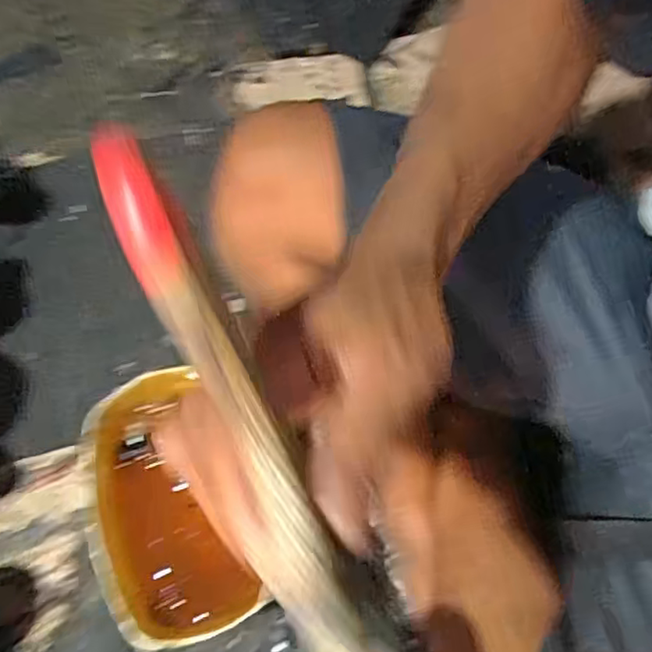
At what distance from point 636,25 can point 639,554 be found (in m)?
0.299

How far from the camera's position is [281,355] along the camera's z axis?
0.206 m

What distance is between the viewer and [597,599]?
374 millimetres

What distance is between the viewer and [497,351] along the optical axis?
1.452ft

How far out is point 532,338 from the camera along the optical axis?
43.7 cm

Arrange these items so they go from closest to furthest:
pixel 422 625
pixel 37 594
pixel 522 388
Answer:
pixel 422 625
pixel 522 388
pixel 37 594

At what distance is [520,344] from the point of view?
43.9 cm

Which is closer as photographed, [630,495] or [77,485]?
[630,495]

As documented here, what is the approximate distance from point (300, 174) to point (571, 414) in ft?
0.811

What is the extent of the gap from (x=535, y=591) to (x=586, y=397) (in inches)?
5.31

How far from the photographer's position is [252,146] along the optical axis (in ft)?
1.330

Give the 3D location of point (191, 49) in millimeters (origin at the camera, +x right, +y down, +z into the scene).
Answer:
(-151, -310, 712)

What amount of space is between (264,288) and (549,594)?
0.271 metres

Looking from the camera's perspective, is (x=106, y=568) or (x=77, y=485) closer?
(x=106, y=568)

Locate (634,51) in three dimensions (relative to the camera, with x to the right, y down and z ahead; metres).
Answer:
(0.150, -0.133, 0.307)

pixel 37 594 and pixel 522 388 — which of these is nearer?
pixel 522 388

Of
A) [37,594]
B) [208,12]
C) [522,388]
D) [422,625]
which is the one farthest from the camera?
[208,12]

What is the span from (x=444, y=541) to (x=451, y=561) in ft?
0.052

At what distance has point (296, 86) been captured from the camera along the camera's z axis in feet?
2.226

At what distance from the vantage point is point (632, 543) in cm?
38.4

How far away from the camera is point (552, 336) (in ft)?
1.425

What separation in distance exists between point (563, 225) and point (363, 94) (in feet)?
1.128

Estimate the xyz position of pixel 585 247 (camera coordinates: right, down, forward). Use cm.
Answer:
(17.5, -5.2, 42.0)
